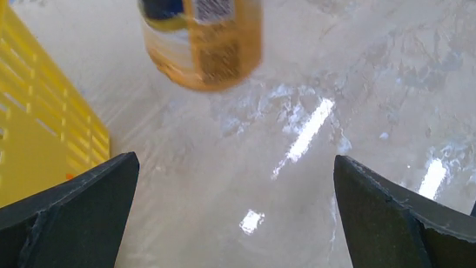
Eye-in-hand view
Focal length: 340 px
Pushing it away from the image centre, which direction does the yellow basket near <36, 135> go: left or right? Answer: left
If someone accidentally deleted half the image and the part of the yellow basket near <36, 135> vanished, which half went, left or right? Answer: left
